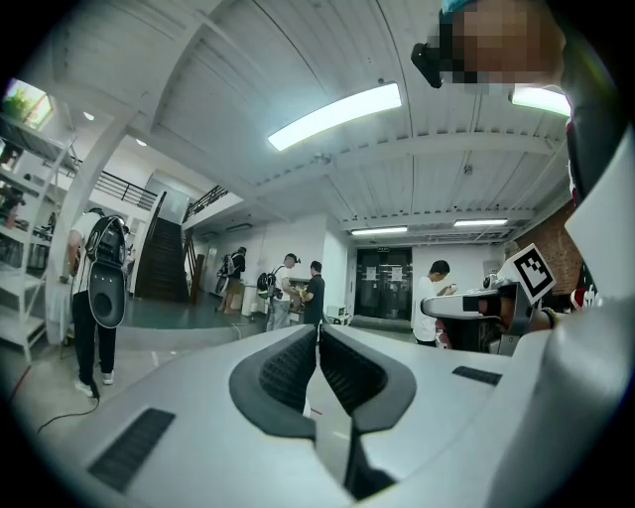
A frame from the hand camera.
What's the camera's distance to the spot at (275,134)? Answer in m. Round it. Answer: 1.20 m
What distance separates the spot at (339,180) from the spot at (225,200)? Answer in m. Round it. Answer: 2.86 m
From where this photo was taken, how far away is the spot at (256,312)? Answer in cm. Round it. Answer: 363 cm
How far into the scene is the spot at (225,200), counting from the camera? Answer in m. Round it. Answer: 3.38 m
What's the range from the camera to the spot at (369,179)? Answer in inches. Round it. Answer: 92 in
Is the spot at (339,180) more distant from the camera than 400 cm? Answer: no
